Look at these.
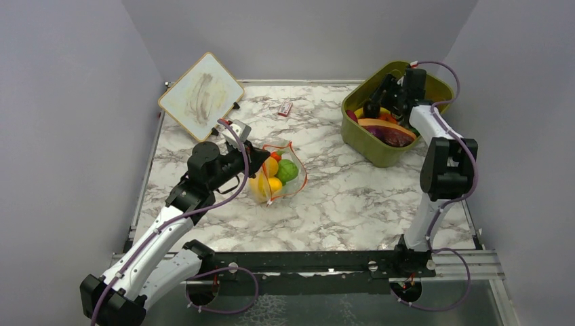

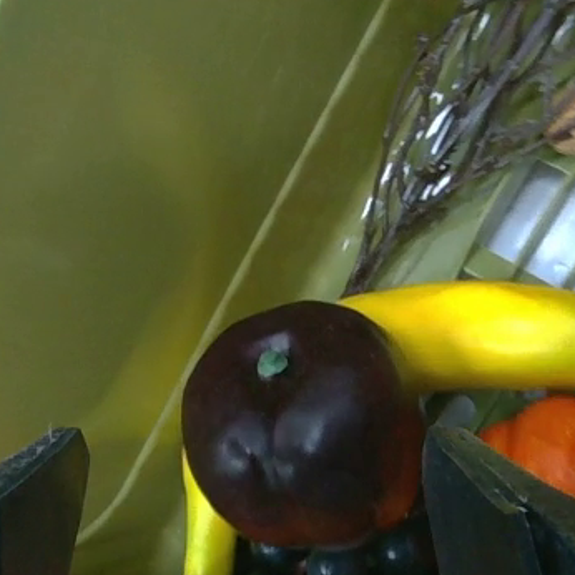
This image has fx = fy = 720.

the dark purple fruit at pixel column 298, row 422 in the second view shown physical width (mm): 55
